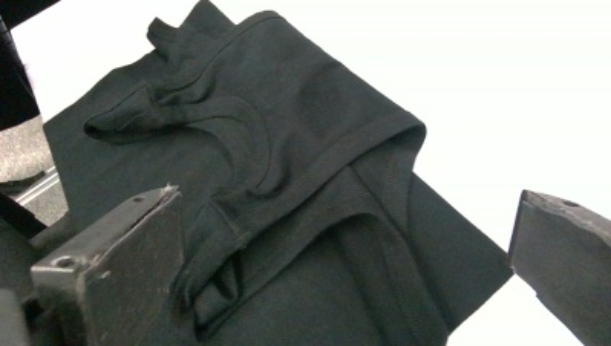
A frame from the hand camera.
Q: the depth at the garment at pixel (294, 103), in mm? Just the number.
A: 229
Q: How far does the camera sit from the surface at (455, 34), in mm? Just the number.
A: 273
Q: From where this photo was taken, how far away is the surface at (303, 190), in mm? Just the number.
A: 207
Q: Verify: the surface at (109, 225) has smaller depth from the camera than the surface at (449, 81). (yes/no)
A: yes
